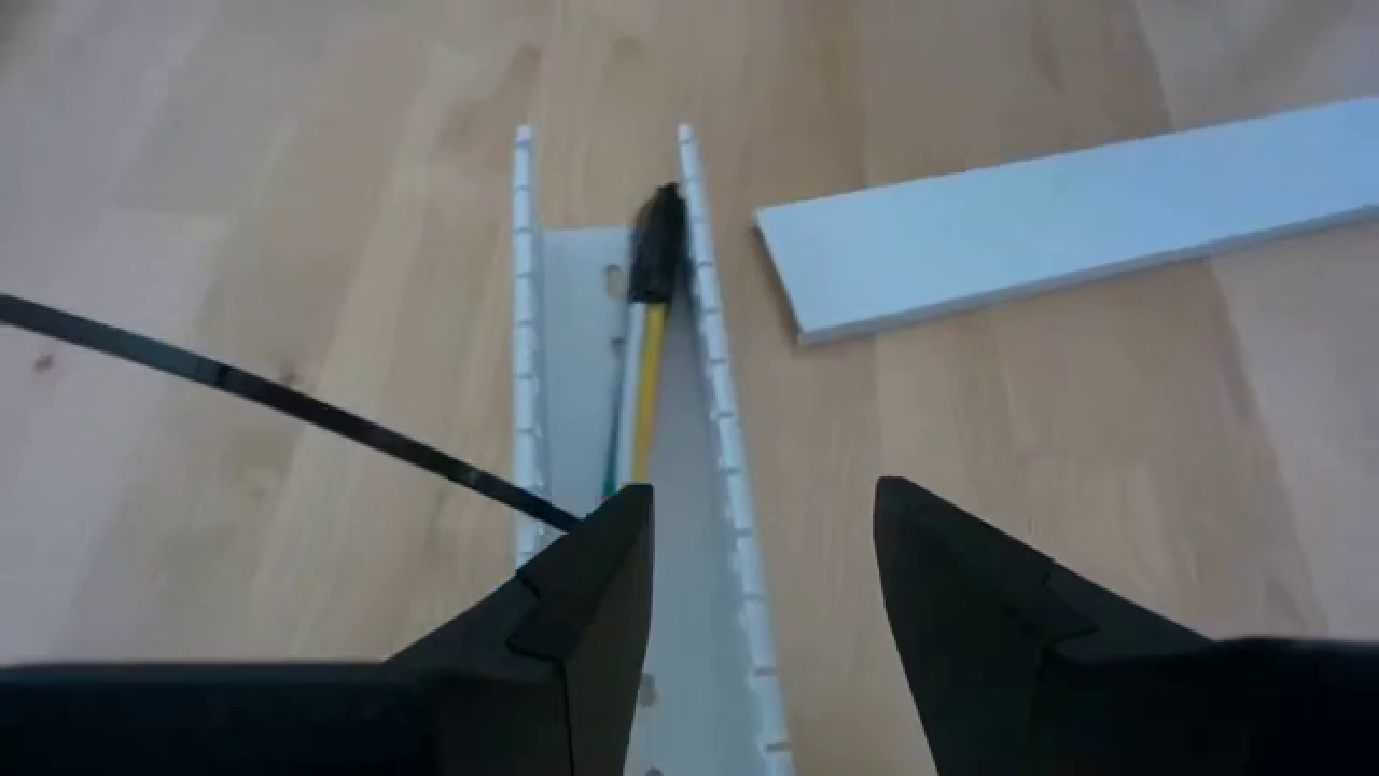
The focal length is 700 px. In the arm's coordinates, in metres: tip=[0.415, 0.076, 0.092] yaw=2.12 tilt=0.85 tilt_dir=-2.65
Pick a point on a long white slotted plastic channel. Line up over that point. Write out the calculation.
Long white slotted plastic channel: pixel (712, 718)
Spot straight below the gripper: (730, 585)
Offset right in the image ≈ -0.002 m
Offset up in the image ≈ -0.024 m
Image right, in the arm's axes = (cos(yaw), sin(yaw)) = (cos(2.12), sin(2.12)) = (-0.522, 0.853)
Image up, in the arm's axes = (-sin(yaw), cos(yaw)) = (-0.853, -0.522)
Move = offset right · image right + offset up · image up = -0.002 · (-0.522, 0.853) + (-0.024) · (-0.853, -0.522) = (0.022, 0.011) m
New position = tip + move = (0.415, 0.076) + (0.022, 0.011) = (0.437, 0.087) m
Length of the move = √(0.022² + 0.011²) = 0.025 m
Lined up before moving (within 0.02 m)? 0.025 ≥ 0.02, so no
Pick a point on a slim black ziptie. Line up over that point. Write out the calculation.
Slim black ziptie: pixel (442, 464)
Spot straight below the gripper: (730, 585)
Offset right in the image ≈ -0.059 m
Offset up in the image ≈ 0.019 m
Image right, in the arm's axes = (cos(yaw), sin(yaw)) = (cos(2.12), sin(2.12)) = (-0.522, 0.853)
Image up, in the arm's axes = (-sin(yaw), cos(yaw)) = (-0.853, -0.522)
Move = offset right · image right + offset up · image up = -0.059 · (-0.522, 0.853) + 0.019 · (-0.853, -0.522) = (0.015, -0.060) m
New position = tip + move = (0.415, 0.076) + (0.015, -0.060) = (0.430, 0.016) m
Length of the move = √(0.015² + (-0.060)²) = 0.062 m
Lined up before moving (within 0.02 m)? 0.062 ≥ 0.02, so no
